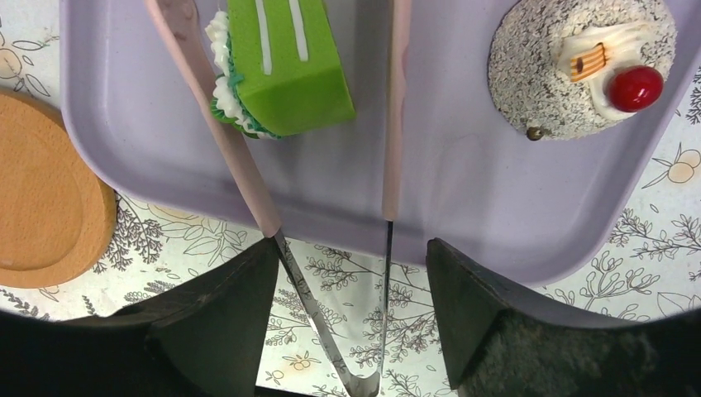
Q: Which side of the green cake needs a block so the round orange-brown disc can't slide sideways into it, right or left, from the camera's view?
A: left
Q: In a left-right mirrored copy of the photo, which side of the green cake is the round orange-brown disc on, right or left?
A: right
